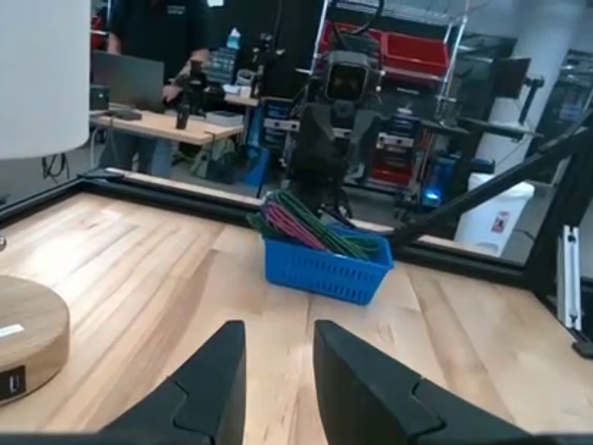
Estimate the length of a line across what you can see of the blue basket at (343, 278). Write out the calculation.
Real size ≈ 14.1 cm
Opposite edges: (265, 272), (387, 272)
Apparent size = 387 - 265 = 122 px
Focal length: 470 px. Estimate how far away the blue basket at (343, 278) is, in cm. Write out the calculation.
Depth = focal length · real size / apparent size = 470 · 14.1 / 122 = 54.3 cm
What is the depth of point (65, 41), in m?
0.26
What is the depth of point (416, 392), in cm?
6.9
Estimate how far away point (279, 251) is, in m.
0.54
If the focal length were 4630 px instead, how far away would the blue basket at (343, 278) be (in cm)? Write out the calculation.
Depth = focal length · real size / apparent size = 4630 · 14.1 / 122 = 535.1 cm
